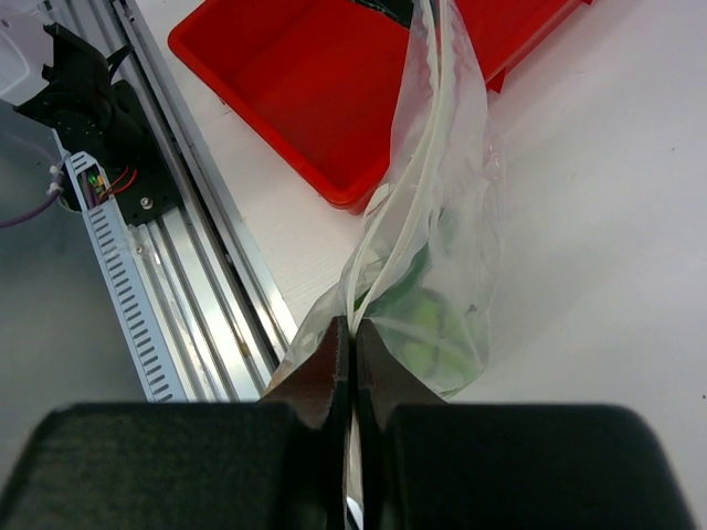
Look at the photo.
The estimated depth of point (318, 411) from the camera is 71 mm.
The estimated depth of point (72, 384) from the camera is 460 mm.
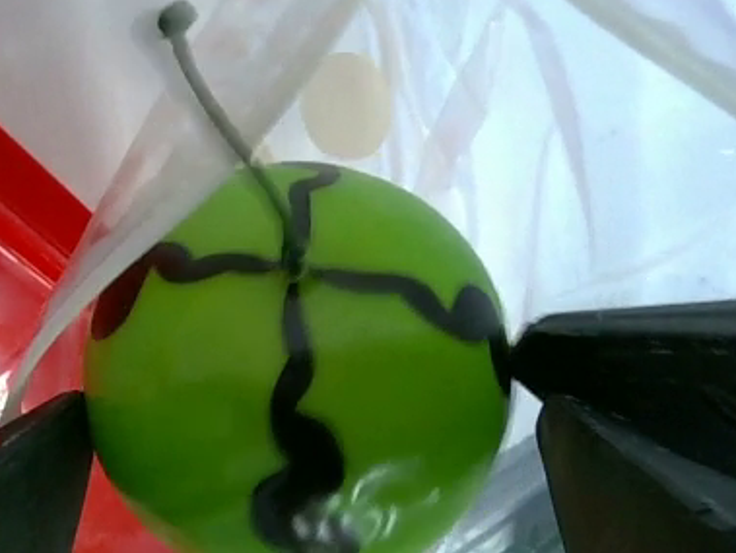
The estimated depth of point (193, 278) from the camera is 125 mm.
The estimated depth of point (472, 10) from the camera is 370 mm.
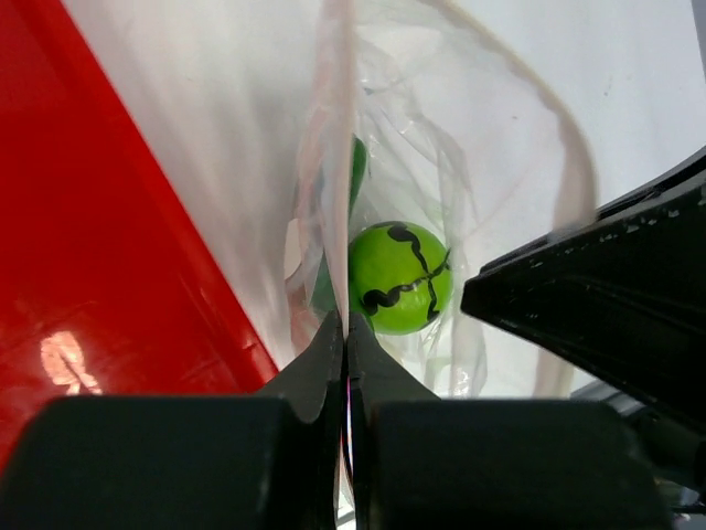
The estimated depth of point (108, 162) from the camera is 289 mm.
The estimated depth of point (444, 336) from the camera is 382 mm.
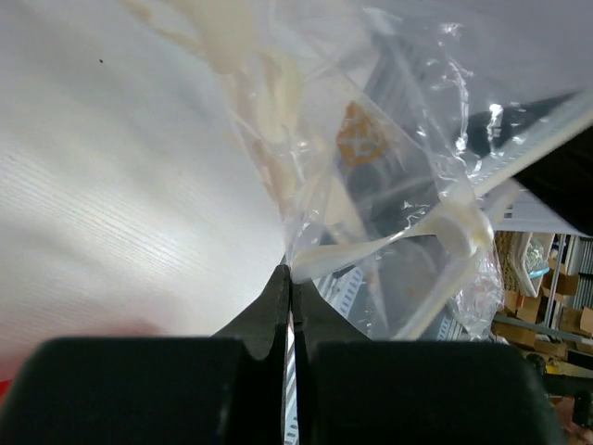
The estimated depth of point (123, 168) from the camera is 328 mm.
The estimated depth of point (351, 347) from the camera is 35 mm.
